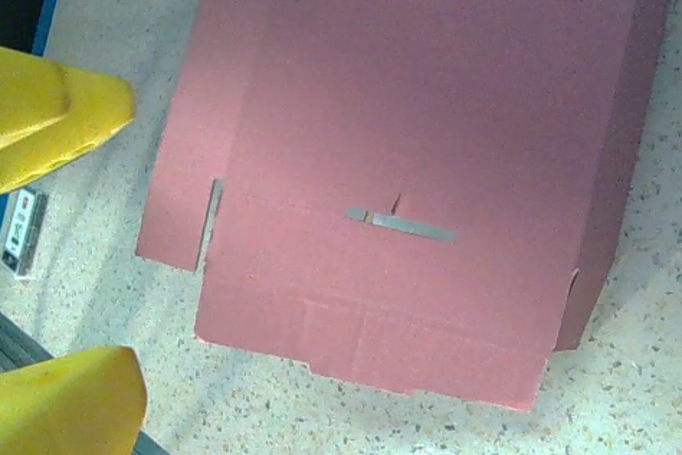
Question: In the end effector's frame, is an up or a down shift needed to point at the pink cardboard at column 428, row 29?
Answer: Up.

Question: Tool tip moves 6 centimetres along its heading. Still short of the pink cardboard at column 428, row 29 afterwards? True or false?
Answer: True.

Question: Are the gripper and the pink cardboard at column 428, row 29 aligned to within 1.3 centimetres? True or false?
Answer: False.

